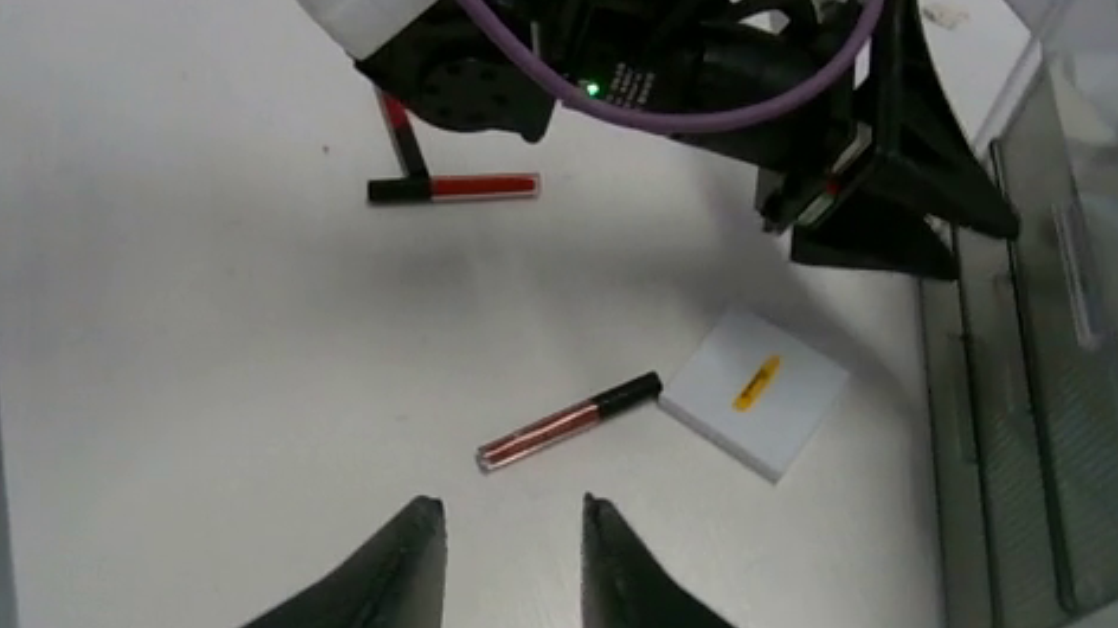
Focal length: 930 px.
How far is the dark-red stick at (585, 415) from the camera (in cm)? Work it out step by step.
True size ≈ 10.8 cm
Edges: (477, 463), (661, 382)
Size in the image = √((661 − 477)² + (463 − 382)²) = 201 px
Depth = focal length × true size ÷ size in the image = 930 × 10.8 ÷ 201 = 50.0 cm
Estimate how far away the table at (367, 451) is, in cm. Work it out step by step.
True size ≈ 48.8 cm
Edges: (5, 482), (925, 404)
Size in the image = √((925 − 5)² + (482 − 404)²) = 923 px
Depth = focal length × true size ÷ size in the image = 930 × 48.8 ÷ 923 = 49.2 cm
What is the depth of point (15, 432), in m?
0.485
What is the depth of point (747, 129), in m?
0.405
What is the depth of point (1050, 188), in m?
0.402
